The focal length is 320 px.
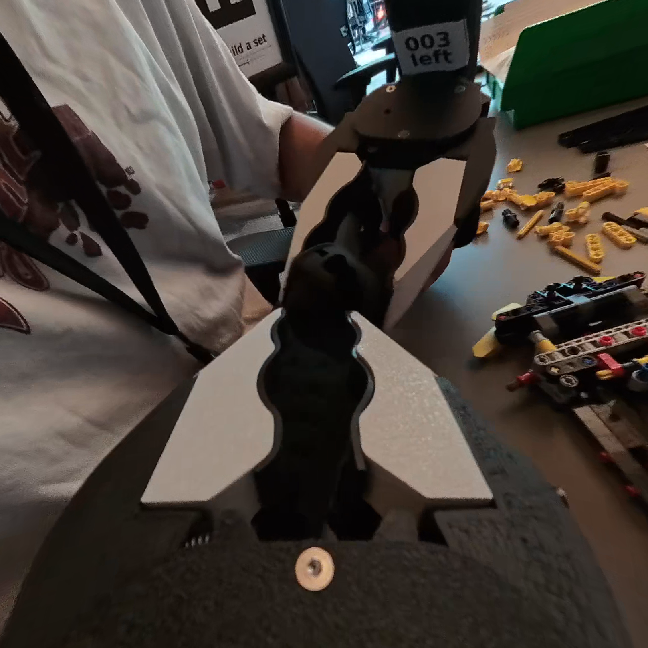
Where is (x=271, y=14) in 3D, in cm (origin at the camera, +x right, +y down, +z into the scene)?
(-8.5, -49.5, 56.0)

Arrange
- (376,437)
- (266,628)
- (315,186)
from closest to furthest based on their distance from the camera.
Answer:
(266,628) → (376,437) → (315,186)

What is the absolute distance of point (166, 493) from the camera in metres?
0.062

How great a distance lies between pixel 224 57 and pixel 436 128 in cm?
26.3

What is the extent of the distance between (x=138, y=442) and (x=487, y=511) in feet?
0.249

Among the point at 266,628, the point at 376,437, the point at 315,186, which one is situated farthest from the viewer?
the point at 315,186

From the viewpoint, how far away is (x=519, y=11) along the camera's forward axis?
1.664 ft

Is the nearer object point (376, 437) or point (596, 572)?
point (596, 572)

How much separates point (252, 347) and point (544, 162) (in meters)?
0.415

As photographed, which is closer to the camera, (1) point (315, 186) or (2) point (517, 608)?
(2) point (517, 608)

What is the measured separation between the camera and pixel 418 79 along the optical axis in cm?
20.7

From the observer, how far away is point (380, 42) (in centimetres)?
135.8

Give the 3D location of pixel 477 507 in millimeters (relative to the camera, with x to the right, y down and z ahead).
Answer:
(30, 36, 60)

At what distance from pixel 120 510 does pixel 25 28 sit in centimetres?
26.5

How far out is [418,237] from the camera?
16.2cm

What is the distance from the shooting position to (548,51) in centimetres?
38.3

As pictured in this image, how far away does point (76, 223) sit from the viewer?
7.71 inches

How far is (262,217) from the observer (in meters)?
2.127

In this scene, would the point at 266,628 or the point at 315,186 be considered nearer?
the point at 266,628

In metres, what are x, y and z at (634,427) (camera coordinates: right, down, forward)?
(0.149, 0.050, 0.153)

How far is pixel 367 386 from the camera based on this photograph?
0.298 feet

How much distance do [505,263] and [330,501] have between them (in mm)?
233

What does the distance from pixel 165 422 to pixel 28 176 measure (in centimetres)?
18.5
